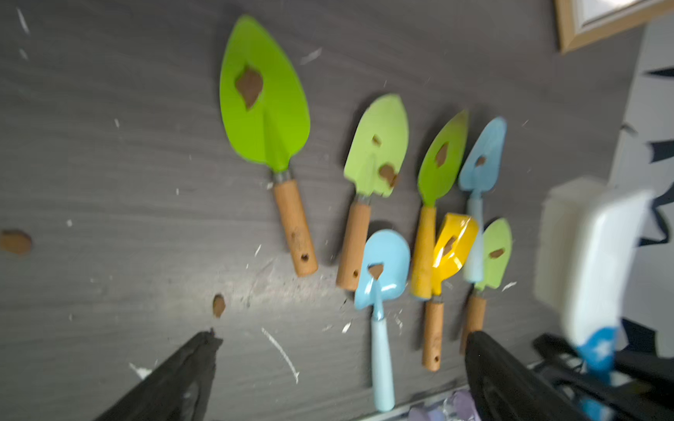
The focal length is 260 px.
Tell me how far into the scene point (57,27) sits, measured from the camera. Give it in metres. 0.158 metres
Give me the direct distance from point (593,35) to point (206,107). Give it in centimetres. 50.6 centimetres
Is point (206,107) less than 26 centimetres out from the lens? Yes
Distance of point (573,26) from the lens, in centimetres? 35.7 centimetres
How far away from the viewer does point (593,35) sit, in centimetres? 35.3 centimetres
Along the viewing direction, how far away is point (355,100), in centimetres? 25.9 centimetres
